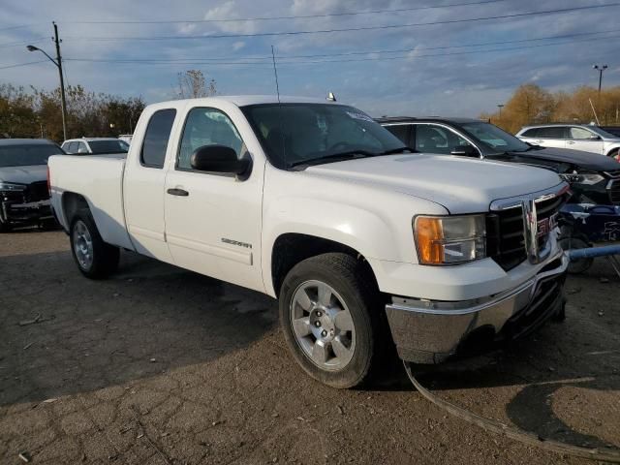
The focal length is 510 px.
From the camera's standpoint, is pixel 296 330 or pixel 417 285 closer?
pixel 417 285

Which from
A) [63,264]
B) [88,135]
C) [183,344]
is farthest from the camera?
[88,135]

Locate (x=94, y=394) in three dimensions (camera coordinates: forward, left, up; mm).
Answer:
(3330, 1399, -1053)

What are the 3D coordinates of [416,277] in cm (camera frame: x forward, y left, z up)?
(274, -57, -24)

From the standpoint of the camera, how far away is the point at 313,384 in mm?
3385

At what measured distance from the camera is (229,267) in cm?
394

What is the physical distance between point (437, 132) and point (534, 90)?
65.3 metres

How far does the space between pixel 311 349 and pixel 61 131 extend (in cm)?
4457

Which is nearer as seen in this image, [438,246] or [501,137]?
[438,246]

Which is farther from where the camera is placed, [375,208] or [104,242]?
[104,242]

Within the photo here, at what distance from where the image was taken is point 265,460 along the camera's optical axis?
8.63ft

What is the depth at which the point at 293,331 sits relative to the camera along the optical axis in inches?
137

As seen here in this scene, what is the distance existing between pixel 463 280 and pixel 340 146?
1749mm

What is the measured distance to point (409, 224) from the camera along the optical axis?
2.75 m

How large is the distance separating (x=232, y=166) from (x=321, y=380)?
5.15 feet

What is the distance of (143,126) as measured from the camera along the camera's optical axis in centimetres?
484

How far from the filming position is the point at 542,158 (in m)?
7.11

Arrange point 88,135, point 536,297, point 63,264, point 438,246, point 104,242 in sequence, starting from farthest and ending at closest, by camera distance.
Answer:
point 88,135, point 63,264, point 104,242, point 536,297, point 438,246

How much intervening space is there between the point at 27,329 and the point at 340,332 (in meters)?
2.96

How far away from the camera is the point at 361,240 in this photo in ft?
9.46

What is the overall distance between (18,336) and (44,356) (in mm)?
572

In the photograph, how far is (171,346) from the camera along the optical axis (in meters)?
4.07

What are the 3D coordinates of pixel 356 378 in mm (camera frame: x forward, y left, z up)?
(3121, -286, -887)
